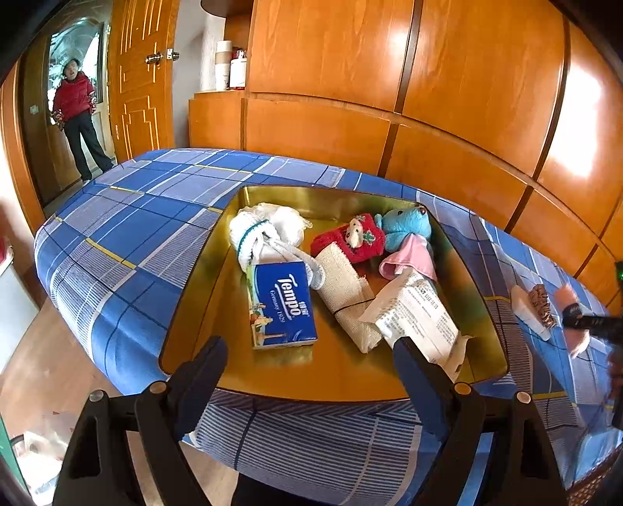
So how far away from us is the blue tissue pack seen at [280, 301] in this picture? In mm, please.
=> 194 mm from the camera.
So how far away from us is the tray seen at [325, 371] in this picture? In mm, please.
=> 191 mm from the camera.
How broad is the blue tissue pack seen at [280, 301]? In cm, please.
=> Probably around 5.1 cm.
